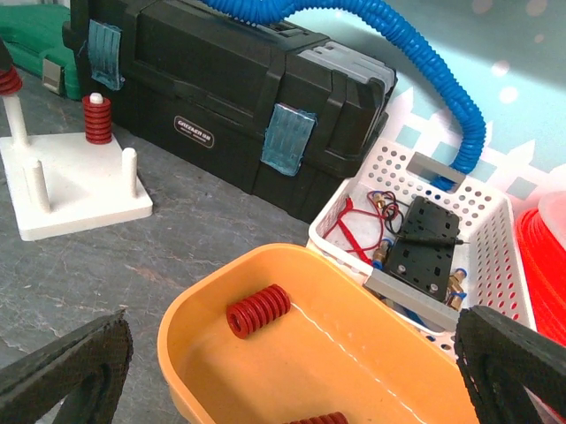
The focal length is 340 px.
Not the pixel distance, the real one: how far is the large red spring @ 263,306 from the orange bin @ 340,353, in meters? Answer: I get 0.082 meters.
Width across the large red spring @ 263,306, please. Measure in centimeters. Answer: Probably around 2.6 centimeters.
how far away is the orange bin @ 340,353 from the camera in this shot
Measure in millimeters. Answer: The camera is 304 millimeters from the orange bin @ 340,353.
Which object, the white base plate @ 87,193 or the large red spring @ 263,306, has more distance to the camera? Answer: The white base plate is deeper.
